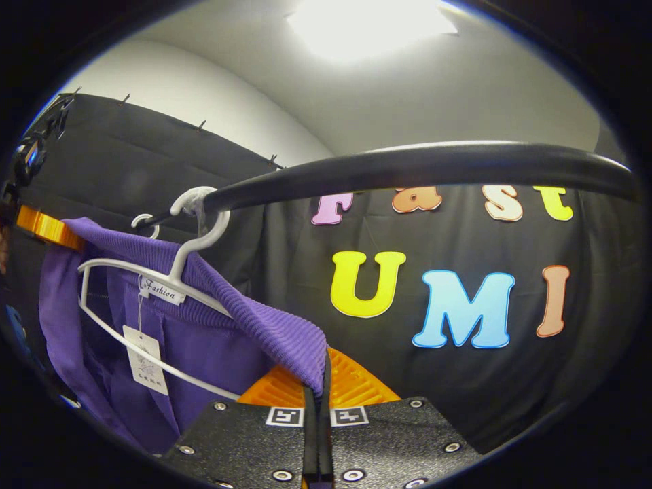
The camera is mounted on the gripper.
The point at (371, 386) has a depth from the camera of 0.083 metres.
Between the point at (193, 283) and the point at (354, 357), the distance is 0.699 metres.
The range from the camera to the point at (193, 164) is 0.992 metres.
